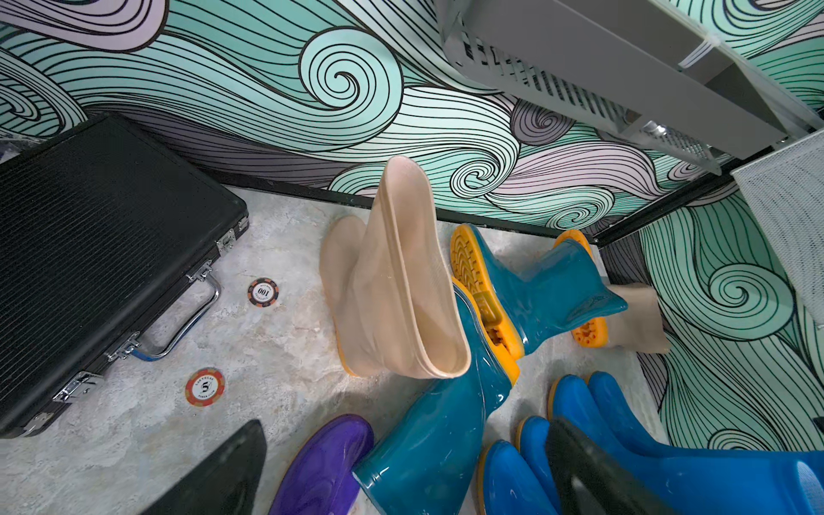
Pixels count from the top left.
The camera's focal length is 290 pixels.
- the black case at pixel (89,250) distance along gripper axis (inches): 8.8
- the black case at pixel (89,250) left-right relation to gripper: left
